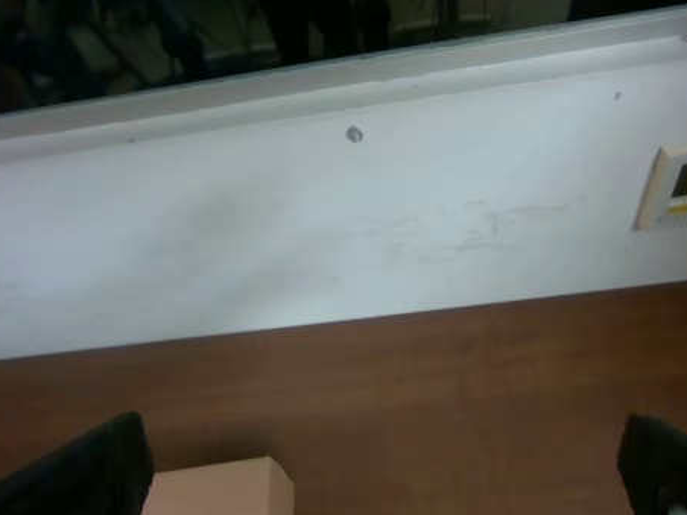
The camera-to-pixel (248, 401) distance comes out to 721 millimetres.
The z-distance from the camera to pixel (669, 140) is 533 millimetres.
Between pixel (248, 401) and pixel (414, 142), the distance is 435 millimetres.
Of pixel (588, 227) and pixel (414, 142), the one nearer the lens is pixel (414, 142).
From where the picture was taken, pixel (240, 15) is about 566 millimetres away.
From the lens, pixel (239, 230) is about 642 millimetres away.
